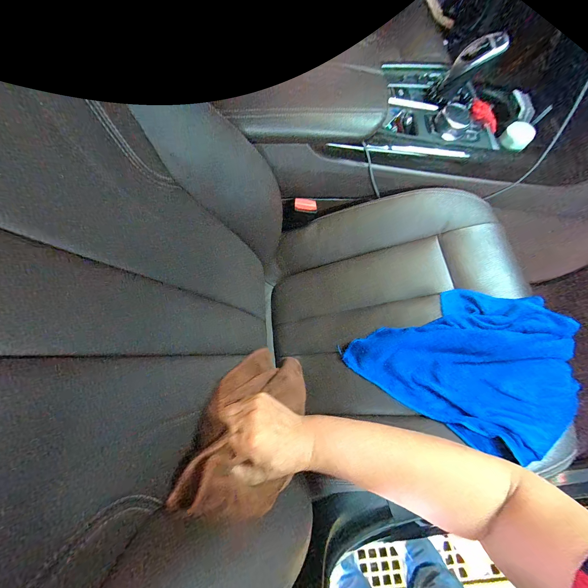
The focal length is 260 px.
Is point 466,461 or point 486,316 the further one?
point 486,316

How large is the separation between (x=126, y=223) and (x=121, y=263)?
0.039 m

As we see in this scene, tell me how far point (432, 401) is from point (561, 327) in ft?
0.759

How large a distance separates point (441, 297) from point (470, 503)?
0.319 metres

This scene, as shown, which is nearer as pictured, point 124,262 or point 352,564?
point 124,262

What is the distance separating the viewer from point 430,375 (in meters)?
0.444

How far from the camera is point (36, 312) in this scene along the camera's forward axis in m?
0.173

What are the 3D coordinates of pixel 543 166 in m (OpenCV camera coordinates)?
(0.583, -0.297, 0.602)

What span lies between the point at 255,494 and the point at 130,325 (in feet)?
0.662

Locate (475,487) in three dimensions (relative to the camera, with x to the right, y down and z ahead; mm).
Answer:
(184, 197, 261)

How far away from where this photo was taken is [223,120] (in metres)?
0.348

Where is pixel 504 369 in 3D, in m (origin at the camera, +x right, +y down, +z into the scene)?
(0.337, 0.122, 0.413)

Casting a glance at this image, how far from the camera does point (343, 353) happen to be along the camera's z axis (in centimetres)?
50.3

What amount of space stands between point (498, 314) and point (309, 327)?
0.331 meters

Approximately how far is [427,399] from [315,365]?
0.671 feet

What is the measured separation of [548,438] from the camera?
38.3 centimetres

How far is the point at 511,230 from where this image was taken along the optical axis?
71.5 cm

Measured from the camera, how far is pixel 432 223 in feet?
1.702

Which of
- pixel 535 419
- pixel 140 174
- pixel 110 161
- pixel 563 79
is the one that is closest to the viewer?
pixel 110 161

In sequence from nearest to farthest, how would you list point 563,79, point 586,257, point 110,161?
point 110,161, point 586,257, point 563,79

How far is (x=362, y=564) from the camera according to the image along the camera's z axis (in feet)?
3.342

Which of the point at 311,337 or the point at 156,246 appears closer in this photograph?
the point at 156,246

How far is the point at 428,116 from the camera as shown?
0.489 meters
